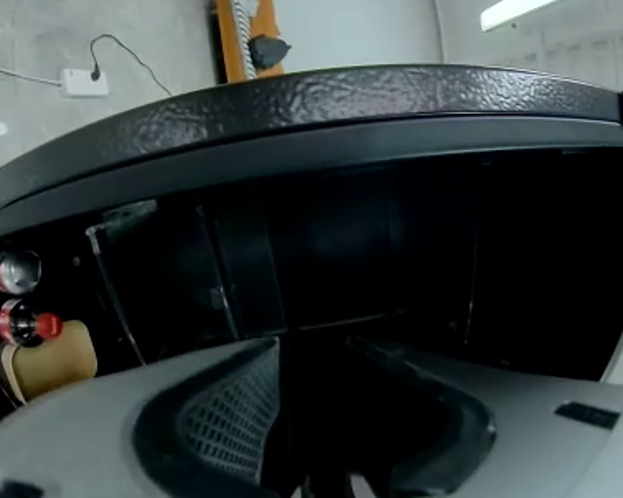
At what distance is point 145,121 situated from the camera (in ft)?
0.238

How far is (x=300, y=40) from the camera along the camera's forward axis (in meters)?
2.180

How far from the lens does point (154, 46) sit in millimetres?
963

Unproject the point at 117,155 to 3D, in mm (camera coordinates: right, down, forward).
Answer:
(-74, -34, 76)

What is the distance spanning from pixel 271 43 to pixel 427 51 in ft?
6.225

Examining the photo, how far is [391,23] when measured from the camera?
2.125m

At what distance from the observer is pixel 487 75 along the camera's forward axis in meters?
0.069

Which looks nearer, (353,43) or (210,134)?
(210,134)

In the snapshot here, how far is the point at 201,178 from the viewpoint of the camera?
81 mm

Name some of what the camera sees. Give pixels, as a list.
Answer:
- cans (17, 274)

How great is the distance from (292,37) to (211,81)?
1134 millimetres

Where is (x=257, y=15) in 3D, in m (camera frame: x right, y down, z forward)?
(-0.571, -2.426, 1.909)

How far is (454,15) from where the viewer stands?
1923mm

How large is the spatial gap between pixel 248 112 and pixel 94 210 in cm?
8.5

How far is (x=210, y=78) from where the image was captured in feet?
5.925

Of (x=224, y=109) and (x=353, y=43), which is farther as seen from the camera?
(x=353, y=43)

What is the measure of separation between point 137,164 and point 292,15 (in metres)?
3.203

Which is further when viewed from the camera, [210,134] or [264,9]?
[264,9]
